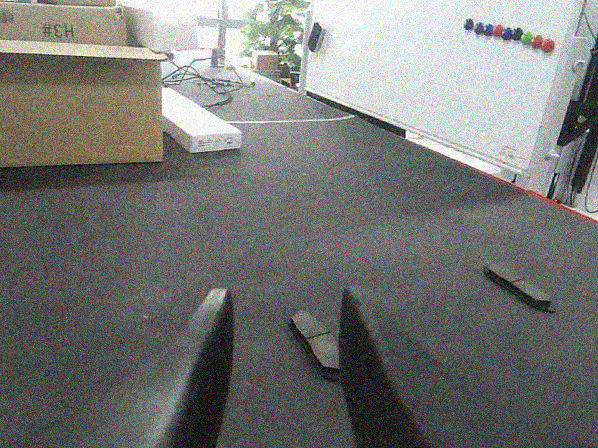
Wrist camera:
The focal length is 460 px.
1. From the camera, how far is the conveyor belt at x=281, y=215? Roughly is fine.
854mm
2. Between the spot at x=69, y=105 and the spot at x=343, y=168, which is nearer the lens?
The spot at x=69, y=105
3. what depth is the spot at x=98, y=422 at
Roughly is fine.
69mm
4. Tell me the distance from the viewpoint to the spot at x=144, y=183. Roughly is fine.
940mm
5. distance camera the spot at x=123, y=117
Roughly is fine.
986mm
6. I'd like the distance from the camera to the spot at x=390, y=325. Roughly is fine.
103mm
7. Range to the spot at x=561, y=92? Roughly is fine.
1058mm
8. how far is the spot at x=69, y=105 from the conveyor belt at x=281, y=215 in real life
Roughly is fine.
487mm
